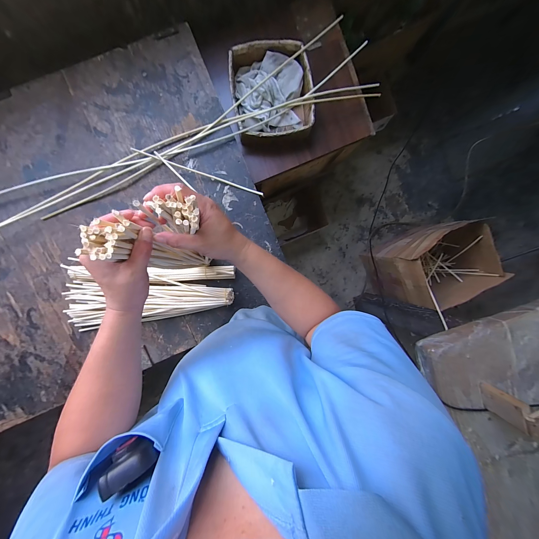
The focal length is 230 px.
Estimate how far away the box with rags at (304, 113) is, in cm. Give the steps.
Edge pixels: (267, 40), (267, 146)
Actual size ≈ 34.7 cm
Size in pixels = 146 - 40 = 106 px
Depth = focal length * actual size / size in pixels = 230 * 34.7 / 106 = 75.3 cm
